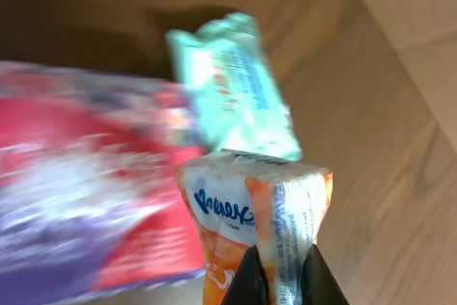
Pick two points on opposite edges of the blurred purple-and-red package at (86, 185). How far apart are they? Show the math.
Real span ≈ 12.2 cm
Endpoints: (86, 71), (86, 298)
Span in the image = 298 − 71 = 227 px
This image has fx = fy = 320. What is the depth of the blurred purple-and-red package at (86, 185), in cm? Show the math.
Depth = focal length × real span / span in the image = 320 × 12.2 / 227 = 17.2 cm
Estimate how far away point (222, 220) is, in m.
0.10
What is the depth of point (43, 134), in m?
0.15
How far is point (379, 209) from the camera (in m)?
0.36
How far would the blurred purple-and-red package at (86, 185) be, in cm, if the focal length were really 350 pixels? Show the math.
Depth = focal length × real span / span in the image = 350 × 12.2 / 227 = 18.8 cm
